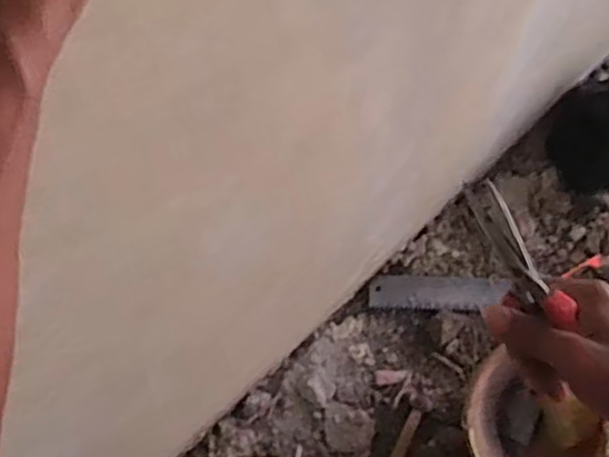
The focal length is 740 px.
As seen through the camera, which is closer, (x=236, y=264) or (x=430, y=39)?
(x=430, y=39)

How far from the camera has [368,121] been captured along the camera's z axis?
0.882 meters

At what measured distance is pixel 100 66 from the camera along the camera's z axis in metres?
0.489

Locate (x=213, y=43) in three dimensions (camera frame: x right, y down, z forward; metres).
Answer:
(-0.066, -0.136, 0.544)

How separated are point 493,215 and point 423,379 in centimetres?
37.4

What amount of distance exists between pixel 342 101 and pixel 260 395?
849mm

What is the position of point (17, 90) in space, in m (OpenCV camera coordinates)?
(-0.096, -0.047, 0.254)

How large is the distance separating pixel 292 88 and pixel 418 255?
92.5 centimetres

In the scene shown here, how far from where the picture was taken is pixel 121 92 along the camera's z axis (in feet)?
1.690

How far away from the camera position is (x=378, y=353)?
1527 mm

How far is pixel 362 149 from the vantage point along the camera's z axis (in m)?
0.951

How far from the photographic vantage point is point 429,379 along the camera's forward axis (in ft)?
4.951

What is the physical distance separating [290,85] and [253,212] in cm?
22.2

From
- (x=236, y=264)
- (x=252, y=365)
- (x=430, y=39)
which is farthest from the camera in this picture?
(x=252, y=365)

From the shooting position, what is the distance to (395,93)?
0.880m

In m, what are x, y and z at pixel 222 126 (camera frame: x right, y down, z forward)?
(-0.072, -0.092, 0.664)

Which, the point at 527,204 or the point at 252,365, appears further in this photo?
the point at 527,204

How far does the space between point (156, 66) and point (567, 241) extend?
1270 millimetres

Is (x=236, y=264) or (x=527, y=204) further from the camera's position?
(x=527, y=204)

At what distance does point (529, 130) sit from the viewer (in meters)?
1.580

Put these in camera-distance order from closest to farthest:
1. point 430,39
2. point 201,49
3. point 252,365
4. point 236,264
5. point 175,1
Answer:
point 175,1, point 201,49, point 430,39, point 236,264, point 252,365

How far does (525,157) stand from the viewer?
63.77 inches

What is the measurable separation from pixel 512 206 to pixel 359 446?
62.1 centimetres
